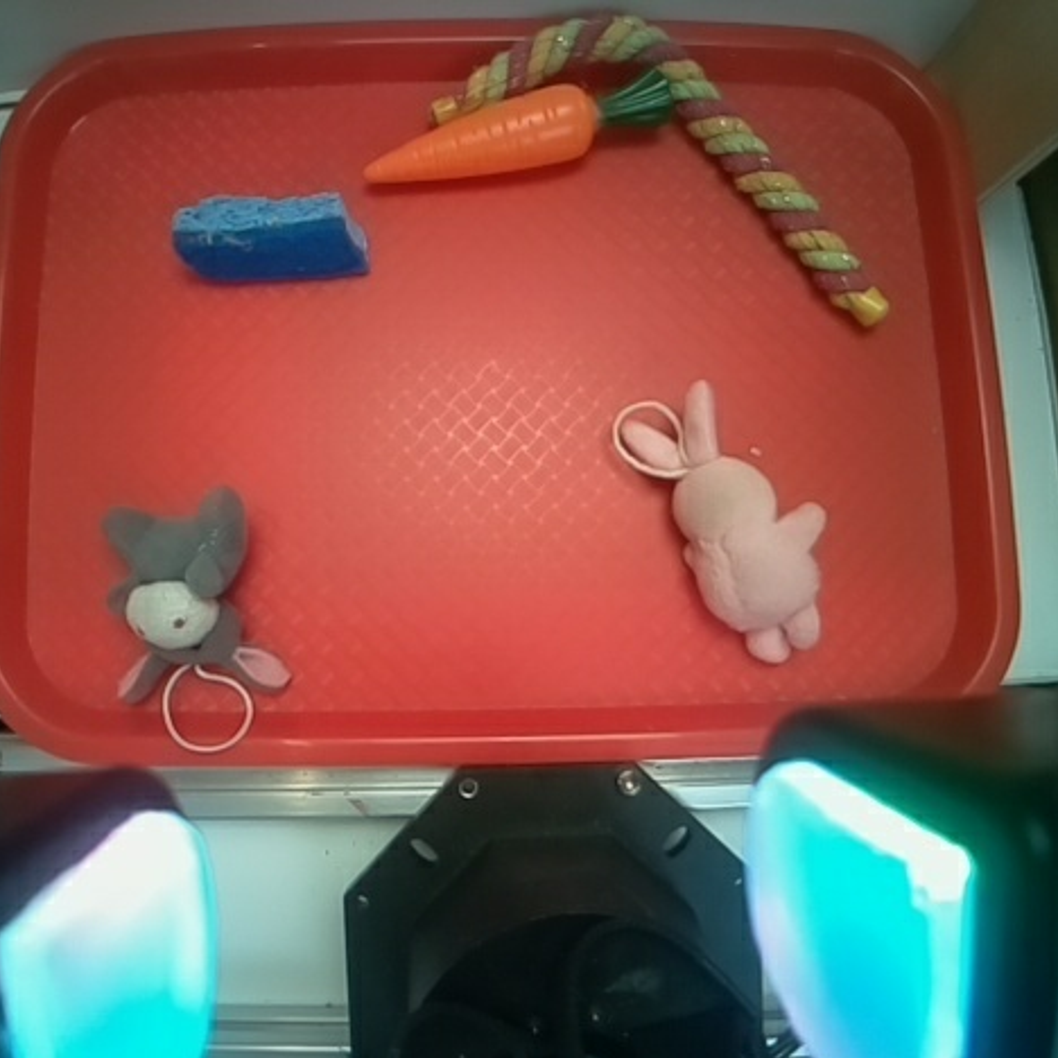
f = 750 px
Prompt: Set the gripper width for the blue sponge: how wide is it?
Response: 3.2 centimeters

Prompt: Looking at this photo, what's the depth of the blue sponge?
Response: 28.0 centimeters

